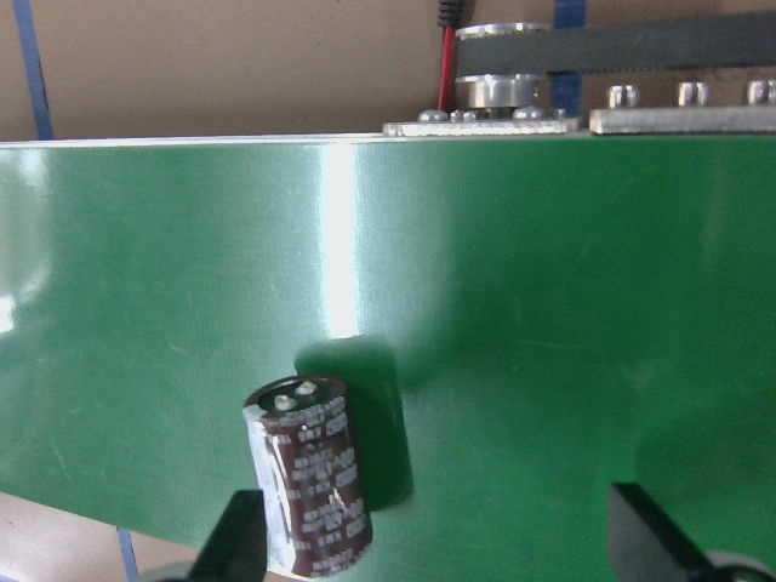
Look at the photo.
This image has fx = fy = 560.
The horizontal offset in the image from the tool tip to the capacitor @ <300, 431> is 0.037 meters left.
